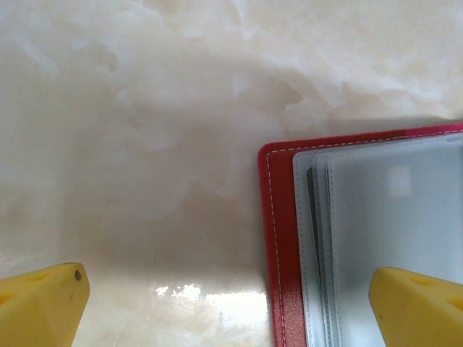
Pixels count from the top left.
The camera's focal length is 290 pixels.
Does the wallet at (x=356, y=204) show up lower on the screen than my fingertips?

no

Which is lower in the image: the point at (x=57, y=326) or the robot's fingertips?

the point at (x=57, y=326)

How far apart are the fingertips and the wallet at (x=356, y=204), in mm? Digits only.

55

